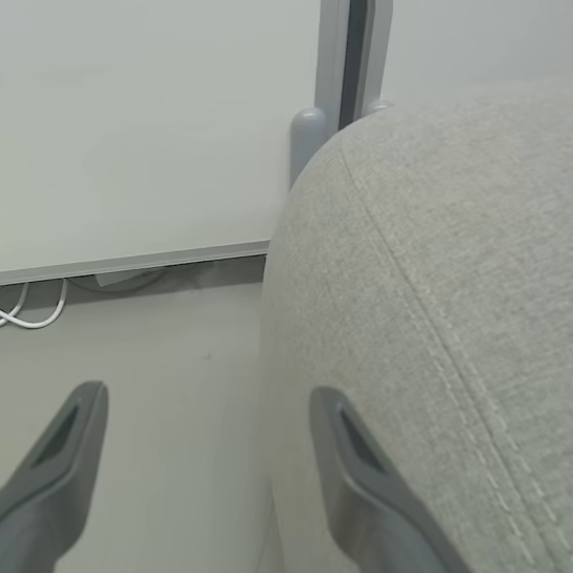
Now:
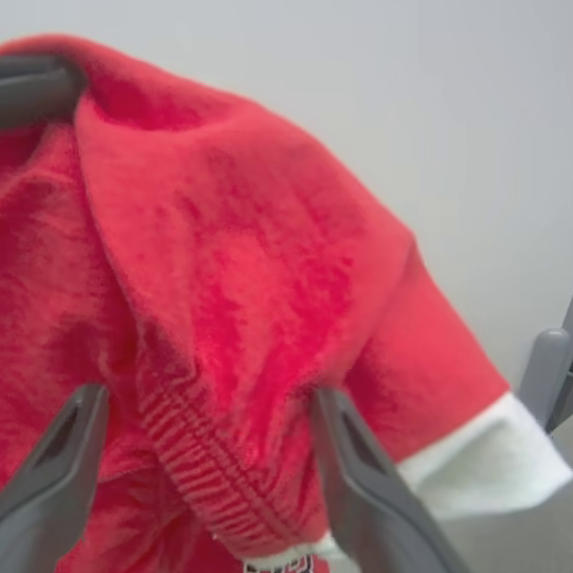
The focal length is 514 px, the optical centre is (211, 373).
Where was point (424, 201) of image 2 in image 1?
out of view
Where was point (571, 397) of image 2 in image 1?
hidden
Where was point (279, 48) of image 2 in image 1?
out of view
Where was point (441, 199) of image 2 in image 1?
out of view
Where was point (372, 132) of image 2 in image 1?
out of view
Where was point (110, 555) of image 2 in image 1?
out of view
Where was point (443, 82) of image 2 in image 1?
out of view
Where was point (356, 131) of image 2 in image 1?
out of view
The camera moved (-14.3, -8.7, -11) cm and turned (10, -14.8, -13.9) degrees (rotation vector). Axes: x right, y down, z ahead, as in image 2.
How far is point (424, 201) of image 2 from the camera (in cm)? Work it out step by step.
In image 1: out of view, so can't triangulate
Depth ≈ 61.6 cm
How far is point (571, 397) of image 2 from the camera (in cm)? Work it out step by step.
In image 1: hidden, so can't triangulate
Depth ≈ 71.2 cm
